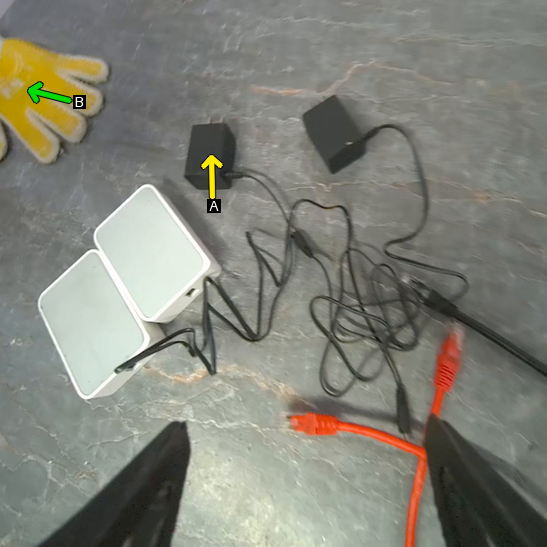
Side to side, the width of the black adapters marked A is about 4.0 cm.
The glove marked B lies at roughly 36.0 cm from the camera.
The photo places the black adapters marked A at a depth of 26.8 cm.
